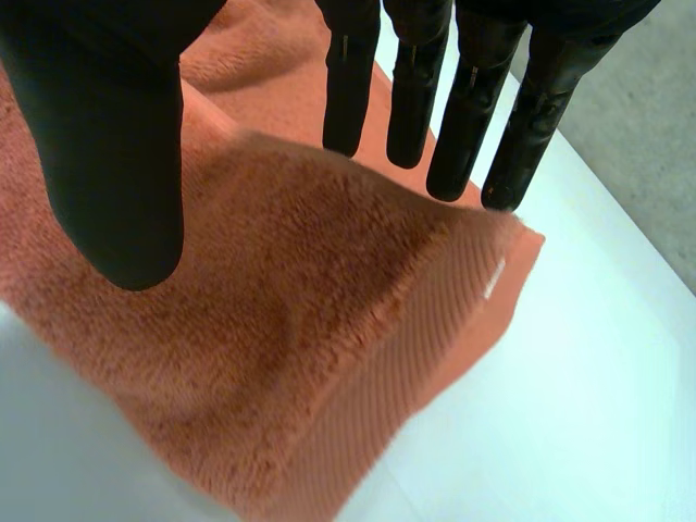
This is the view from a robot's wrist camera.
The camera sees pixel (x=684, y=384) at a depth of 37.6 centimetres.
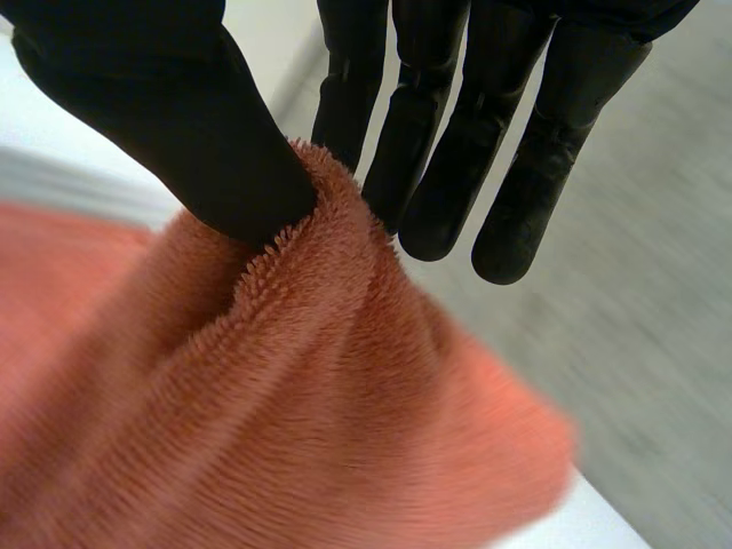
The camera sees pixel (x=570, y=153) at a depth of 11.6 centimetres.
